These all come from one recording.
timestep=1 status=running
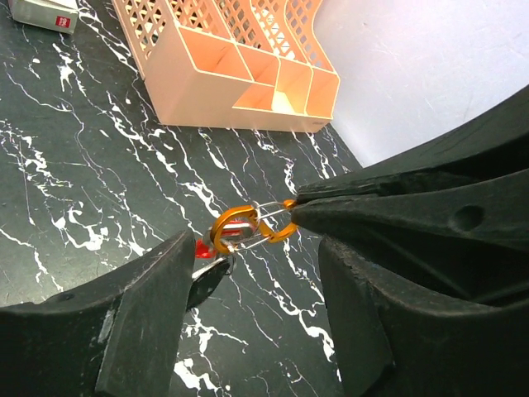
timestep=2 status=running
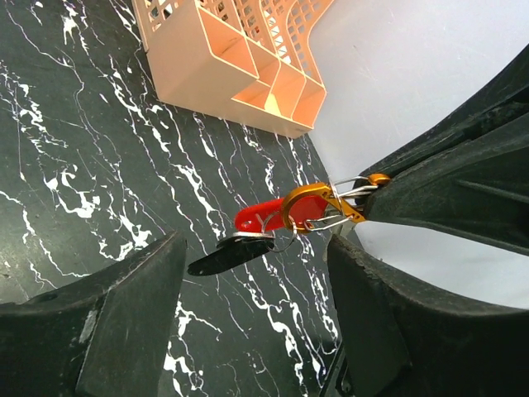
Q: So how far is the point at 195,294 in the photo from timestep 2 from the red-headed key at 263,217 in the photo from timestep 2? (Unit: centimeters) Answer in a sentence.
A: In the real scene, the point at 195,294 in the photo from timestep 2 and the red-headed key at 263,217 in the photo from timestep 2 are separated by 20.5 cm, point to point.
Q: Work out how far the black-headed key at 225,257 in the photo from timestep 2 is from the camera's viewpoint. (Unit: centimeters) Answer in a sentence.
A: By my estimate, the black-headed key at 225,257 in the photo from timestep 2 is 13.7 cm from the camera.
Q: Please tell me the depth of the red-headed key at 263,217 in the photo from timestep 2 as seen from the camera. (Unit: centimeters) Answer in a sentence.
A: Seen from the camera, the red-headed key at 263,217 in the photo from timestep 2 lies at a depth of 13.3 cm.
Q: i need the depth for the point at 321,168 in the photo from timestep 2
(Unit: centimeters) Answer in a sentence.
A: Relative to the camera, the point at 321,168 in the photo from timestep 2 sits at a depth of 68.5 cm.
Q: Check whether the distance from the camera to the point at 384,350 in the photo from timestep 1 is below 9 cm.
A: Yes
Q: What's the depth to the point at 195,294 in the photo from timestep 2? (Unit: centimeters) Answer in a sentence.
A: The point at 195,294 in the photo from timestep 2 lies at roughly 31.0 cm from the camera.
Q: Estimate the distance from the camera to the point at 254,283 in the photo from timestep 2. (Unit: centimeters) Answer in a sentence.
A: Relative to the camera, the point at 254,283 in the photo from timestep 2 sits at a depth of 38.3 cm.
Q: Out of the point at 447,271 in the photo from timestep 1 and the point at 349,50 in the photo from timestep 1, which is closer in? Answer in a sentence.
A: Of the point at 447,271 in the photo from timestep 1 and the point at 349,50 in the photo from timestep 1, the camera is closer to the point at 447,271 in the photo from timestep 1.
